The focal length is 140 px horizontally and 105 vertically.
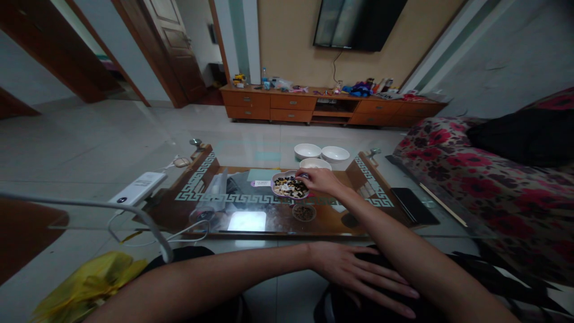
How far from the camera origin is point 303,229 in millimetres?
739

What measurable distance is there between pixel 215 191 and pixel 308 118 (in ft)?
5.159

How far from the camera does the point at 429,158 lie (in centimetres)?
99.4

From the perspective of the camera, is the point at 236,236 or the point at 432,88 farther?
the point at 432,88

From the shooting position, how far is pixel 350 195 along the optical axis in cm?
34.7

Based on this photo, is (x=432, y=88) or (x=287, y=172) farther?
(x=432, y=88)

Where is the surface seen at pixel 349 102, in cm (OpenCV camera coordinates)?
(89.5, -108.4, 192.4)

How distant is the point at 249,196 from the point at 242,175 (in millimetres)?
302

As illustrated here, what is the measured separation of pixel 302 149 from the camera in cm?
61.7

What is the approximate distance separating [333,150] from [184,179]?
67.0 cm

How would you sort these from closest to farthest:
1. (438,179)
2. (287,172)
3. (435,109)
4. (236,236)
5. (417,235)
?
(417,235), (287,172), (236,236), (438,179), (435,109)

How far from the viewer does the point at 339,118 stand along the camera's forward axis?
1.896m

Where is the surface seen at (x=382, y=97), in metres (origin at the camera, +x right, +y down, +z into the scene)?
(1.144, -1.003, 1.626)

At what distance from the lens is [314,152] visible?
61.4cm

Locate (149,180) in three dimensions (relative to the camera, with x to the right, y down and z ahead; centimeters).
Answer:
(-43.1, 7.7, 44.5)

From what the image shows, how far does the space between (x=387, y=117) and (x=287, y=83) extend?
1319 mm

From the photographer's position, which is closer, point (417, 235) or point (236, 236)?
point (417, 235)

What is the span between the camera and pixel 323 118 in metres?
1.955

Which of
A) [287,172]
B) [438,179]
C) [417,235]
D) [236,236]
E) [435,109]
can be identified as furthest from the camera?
[435,109]

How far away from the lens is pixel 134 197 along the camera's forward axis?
40.1 cm

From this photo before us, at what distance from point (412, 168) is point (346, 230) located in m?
0.923

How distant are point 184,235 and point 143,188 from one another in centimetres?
46.1

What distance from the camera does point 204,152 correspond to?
28.73 inches
